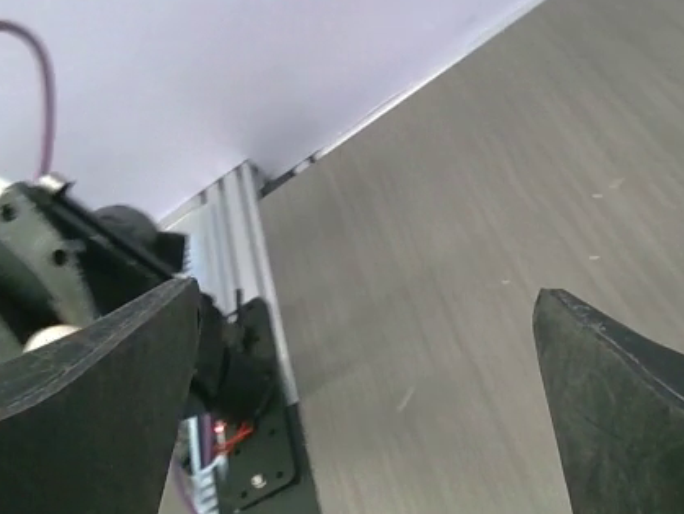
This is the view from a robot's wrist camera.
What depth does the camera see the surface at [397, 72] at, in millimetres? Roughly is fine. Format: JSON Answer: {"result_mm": 758}
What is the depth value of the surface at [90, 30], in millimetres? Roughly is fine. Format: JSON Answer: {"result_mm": 641}
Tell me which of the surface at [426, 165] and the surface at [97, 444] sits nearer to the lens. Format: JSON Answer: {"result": "surface at [97, 444]"}
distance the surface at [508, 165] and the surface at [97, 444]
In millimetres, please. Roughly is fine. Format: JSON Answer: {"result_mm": 519}
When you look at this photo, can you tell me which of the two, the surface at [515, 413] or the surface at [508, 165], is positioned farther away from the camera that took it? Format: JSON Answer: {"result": "surface at [508, 165]"}
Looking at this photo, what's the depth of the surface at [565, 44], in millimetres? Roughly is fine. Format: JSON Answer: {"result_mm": 595}
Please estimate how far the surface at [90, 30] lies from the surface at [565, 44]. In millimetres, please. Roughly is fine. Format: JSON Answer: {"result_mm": 471}
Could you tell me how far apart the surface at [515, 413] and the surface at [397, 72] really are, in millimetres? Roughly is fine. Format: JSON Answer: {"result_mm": 449}
